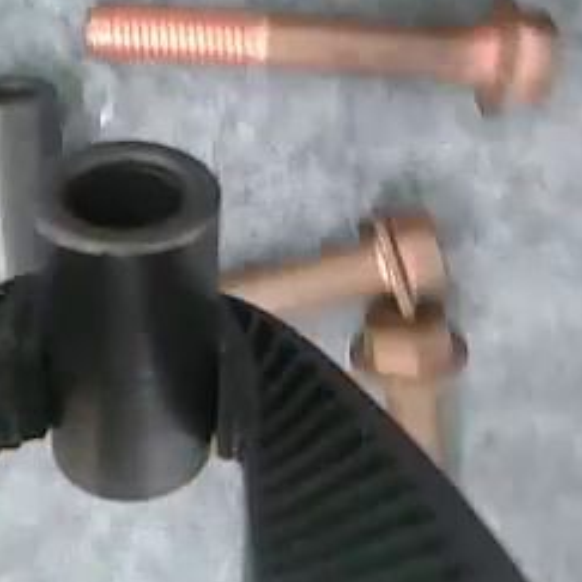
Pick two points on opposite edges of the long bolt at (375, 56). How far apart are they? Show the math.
Physical size ≈ 5.9 cm
Edge pixels: (183, 63), (557, 50)
Size in the image = sqrt((557 - 183)^2 + (63 - 50)^2) = 374 px
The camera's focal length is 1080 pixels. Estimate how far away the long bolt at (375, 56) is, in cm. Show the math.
Distance = focal length * physical size / size in the image = 1080 * 5.9 / 374 = 17.0 cm
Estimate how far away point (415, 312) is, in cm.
18.8
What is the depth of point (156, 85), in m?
0.186
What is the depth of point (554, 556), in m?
0.219
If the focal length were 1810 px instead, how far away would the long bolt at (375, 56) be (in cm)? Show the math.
Distance = focal length * physical size / size in the image = 1810 * 5.9 / 374 = 28.6 cm
